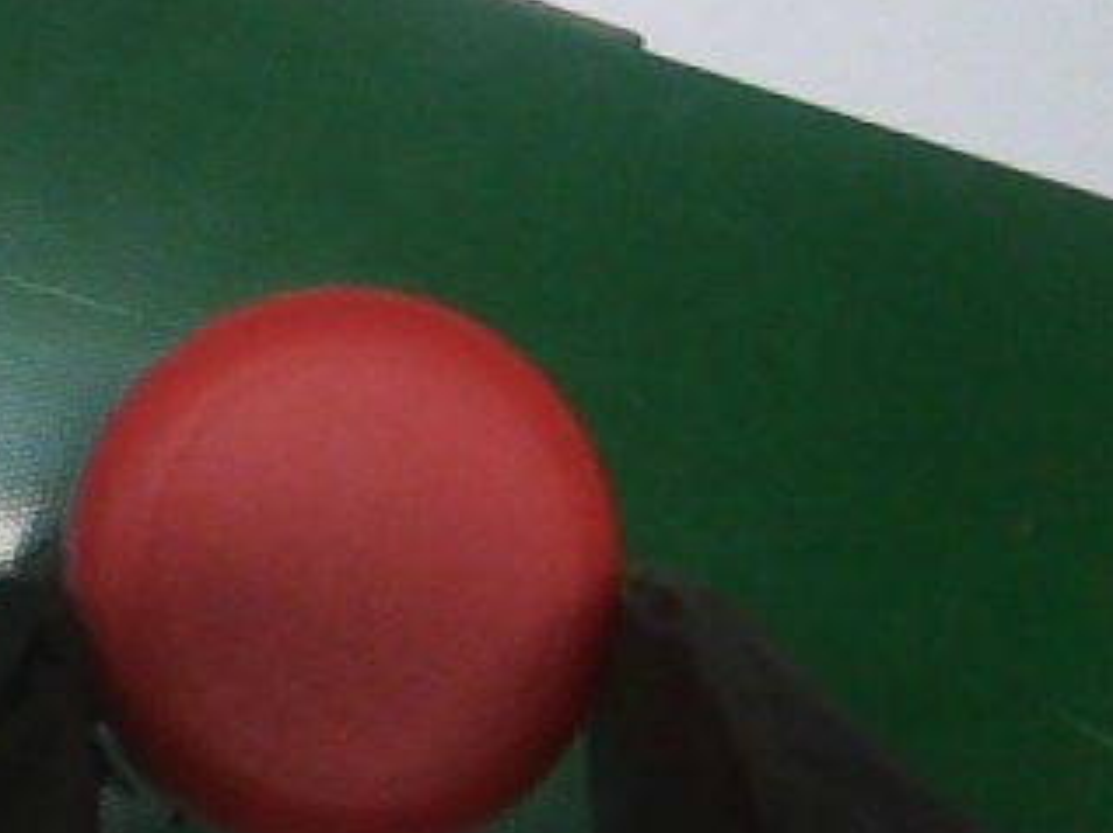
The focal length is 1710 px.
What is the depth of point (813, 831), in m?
0.088
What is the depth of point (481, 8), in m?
0.214
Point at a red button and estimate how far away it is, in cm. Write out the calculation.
Location: (341, 533)
Opposite edges: (91, 649), (608, 497)
Size in pixels = √((608 − 91)² + (649 − 497)²) = 539 px
Physical size ≈ 4.0 cm
Depth = focal length × physical size / size in pixels = 1710 × 4.0 / 539 = 12.7 cm
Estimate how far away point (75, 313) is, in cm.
19.7
